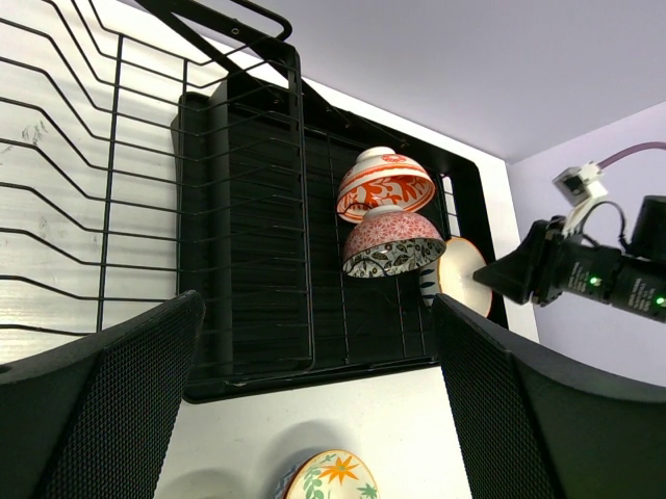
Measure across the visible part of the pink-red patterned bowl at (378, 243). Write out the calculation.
Real span ≈ 9.7 cm
Edges: (345, 245), (438, 234)
Span in pixels = √((438 - 345)² + (245 - 234)²) = 94 px
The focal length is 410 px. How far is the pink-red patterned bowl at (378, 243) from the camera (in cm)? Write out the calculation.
Distance = focal length · real span / span in pixels = 410 · 9.7 / 94 = 42.3 cm
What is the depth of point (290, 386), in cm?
44.3
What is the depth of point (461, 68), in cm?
59.0
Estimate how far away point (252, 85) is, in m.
0.394
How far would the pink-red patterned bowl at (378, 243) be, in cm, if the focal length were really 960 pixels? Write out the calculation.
Distance = focal length · real span / span in pixels = 960 · 9.7 / 94 = 99.1 cm
